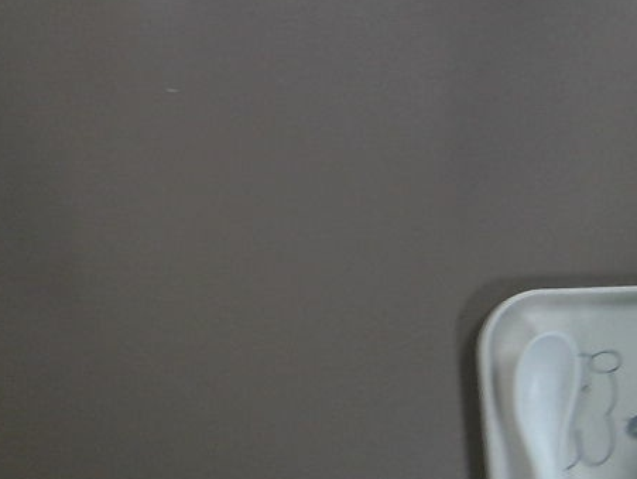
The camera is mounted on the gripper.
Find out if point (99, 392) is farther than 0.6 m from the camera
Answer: no
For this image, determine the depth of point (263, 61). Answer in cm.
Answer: 33.5 cm
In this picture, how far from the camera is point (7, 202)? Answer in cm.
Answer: 29.9 cm
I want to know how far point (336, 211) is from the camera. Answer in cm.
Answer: 33.7 cm
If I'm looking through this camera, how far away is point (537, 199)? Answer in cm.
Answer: 36.5 cm
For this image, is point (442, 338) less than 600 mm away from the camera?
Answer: yes
